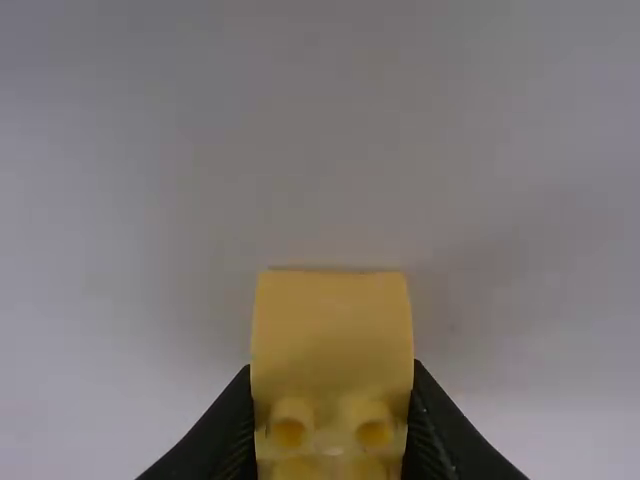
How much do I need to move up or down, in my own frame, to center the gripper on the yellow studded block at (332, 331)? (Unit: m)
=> Around 0.024 m up, I think.
